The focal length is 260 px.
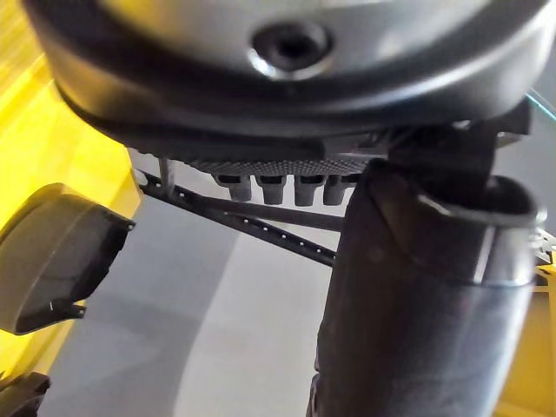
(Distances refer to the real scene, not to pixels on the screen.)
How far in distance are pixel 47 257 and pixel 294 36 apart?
0.934ft

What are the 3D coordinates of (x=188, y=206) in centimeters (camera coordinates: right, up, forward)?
(-23.6, 3.9, 60.3)

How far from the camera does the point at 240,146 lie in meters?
0.056

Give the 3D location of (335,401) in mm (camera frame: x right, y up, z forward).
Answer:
(11, -44, 64)

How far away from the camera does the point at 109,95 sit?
4.7 centimetres

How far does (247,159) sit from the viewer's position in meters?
0.064

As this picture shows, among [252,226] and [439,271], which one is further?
[252,226]

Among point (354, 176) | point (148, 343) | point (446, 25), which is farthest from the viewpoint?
point (148, 343)

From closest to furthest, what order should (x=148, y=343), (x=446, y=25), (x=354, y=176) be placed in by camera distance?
(x=446, y=25) → (x=354, y=176) → (x=148, y=343)

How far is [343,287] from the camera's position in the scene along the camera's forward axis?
0.205 ft

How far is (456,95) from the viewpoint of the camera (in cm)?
4.6

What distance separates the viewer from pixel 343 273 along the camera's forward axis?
0.206 feet

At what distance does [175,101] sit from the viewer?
4.7 centimetres

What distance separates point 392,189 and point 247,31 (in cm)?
3.8

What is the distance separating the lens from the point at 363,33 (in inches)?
1.59

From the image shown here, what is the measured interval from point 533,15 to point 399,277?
0.049 meters

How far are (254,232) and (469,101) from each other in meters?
0.604

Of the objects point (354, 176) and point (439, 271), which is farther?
point (354, 176)

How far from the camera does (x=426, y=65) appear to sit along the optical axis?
0.042 meters

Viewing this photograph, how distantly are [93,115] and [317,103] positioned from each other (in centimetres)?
4.6

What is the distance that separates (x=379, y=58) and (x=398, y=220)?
2.9 centimetres

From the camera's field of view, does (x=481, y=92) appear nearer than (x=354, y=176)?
Yes

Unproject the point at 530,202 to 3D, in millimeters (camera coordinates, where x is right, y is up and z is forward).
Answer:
(44, 4, 47)
